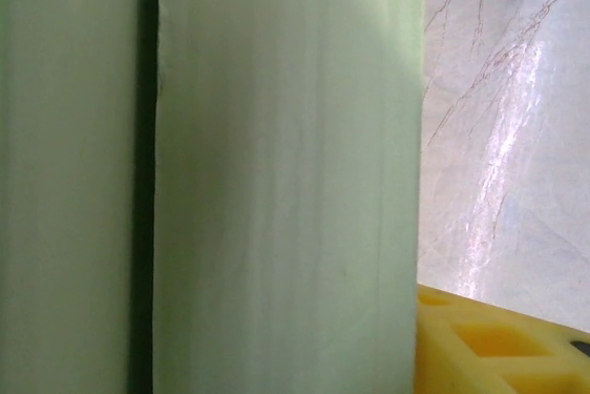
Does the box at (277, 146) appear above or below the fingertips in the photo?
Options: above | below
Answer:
above
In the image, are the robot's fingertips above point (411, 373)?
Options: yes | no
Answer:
yes
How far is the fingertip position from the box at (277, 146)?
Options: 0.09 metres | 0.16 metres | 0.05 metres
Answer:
0.05 metres
